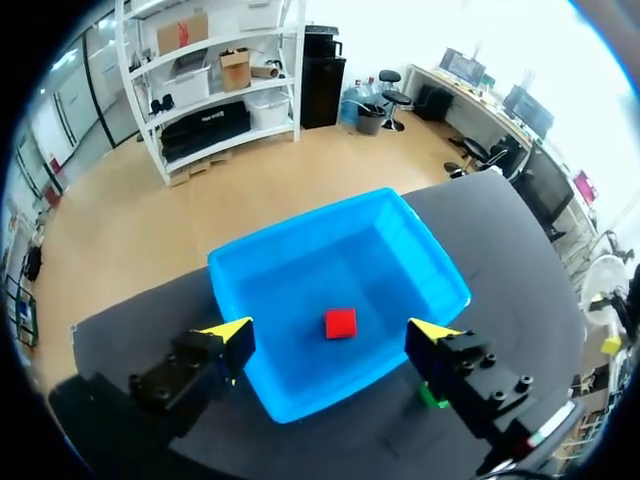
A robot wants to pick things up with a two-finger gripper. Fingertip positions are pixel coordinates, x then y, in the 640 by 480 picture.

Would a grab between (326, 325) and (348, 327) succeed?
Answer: No

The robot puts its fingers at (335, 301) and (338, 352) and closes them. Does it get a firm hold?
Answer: Yes

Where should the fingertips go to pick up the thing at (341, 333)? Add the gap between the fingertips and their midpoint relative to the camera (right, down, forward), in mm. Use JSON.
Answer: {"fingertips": [[314, 326], [359, 325]], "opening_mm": 51, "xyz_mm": [9, 90, 219]}

